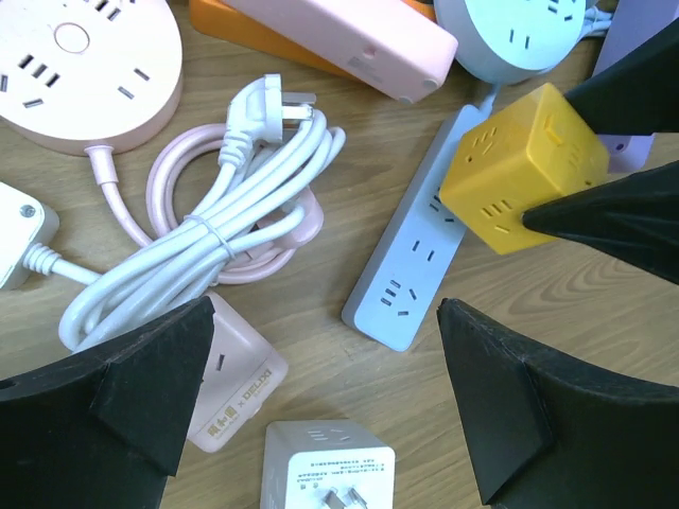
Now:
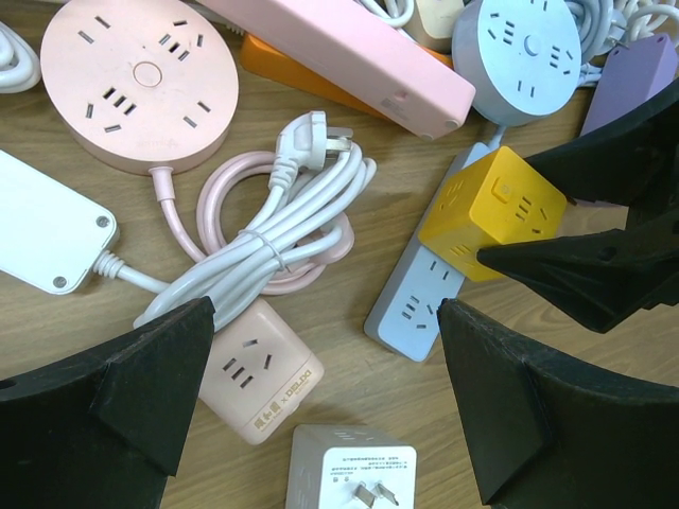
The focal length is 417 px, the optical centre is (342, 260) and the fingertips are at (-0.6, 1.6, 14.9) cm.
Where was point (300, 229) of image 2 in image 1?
[253, 211]
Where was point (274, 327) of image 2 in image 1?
[227, 323]
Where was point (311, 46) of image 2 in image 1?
out of view
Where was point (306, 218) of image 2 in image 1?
[260, 199]
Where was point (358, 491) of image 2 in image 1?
[328, 498]
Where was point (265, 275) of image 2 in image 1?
[215, 264]
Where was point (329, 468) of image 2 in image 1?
[295, 474]
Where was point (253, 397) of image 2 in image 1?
[204, 402]
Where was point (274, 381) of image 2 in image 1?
[228, 383]
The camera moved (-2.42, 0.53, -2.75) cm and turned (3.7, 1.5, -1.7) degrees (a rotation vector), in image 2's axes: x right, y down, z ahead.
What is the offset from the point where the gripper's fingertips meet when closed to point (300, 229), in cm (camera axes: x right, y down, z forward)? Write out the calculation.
Same point in image 1: (253, 211)
Lens distortion: small
Without the rotation = (253, 211) rotated by (-3.7, -1.5, 1.7) degrees = (243, 235)
Shift in x = 243 − 300 = -57 px
Pixels from centre = 243 − 342 = -99 px
Depth = (focal length × move right − pixels from centre × move ahead) / shift = (417 × (-2.42) − (-99) × (-2.75)) / (-57) = (-1009.14 − 272.25) / (-57) = -1281.39 / (-57) = 22.5 cm
Right of the camera = (x − centre x) × depth / focal length = (300 − 342) × 22.5 / 417 = -2.3 cm
Down from the camera = (y − centre y) × depth / focal length = (229 − 260) × 22.5 / 417 = -1.7 cm
From the fingertips = (right, down, depth) − fingertips = (-2.3, -1.7, 22.5) − (-0.6, 1.6, 14.9) = (-1.7, -3.3, 7.6) cm
Is that point where the fingertips would close? no
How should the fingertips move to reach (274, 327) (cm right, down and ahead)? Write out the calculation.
Same point in image 1: (227, 323)
Lens distortion: small
Without the rotation = (227, 323) rotated by (-3.7, -1.5, 1.7) degrees = (211, 348)
Shift in x = 211 − 274 = -63 px
Pixels from centre = 211 − 342 = -131 px
Depth = (focal length × move right − pixels from centre × move ahead) / shift = (417 × (-2.42) − (-131) × (-2.75)) / (-63) = (-1009.14 − 360.25) / (-63) = -1369.39 / (-63) = 21.7 cm
Right of the camera = (x − centre x) × depth / focal length = (274 − 342) × 21.7 / 417 = -3.5 cm
Down from the camera = (y − centre y) × depth / focal length = (327 − 260) × 21.7 / 417 = 3.5 cm
From the fingertips = (right, down, depth) − fingertips = (-3.5, 3.5, 21.7) − (-0.6, 1.6, 14.9) = (-2.9, 1.9, 6.8) cm
Is that point where the fingertips would close? no
